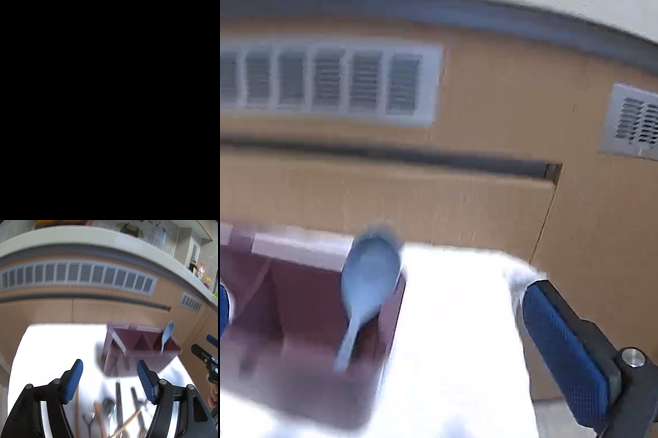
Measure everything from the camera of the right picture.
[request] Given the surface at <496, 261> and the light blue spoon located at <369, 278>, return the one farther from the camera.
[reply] The surface at <496, 261>
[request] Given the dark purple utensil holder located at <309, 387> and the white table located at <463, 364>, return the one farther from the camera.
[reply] The white table
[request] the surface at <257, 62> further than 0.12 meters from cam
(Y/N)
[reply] Y
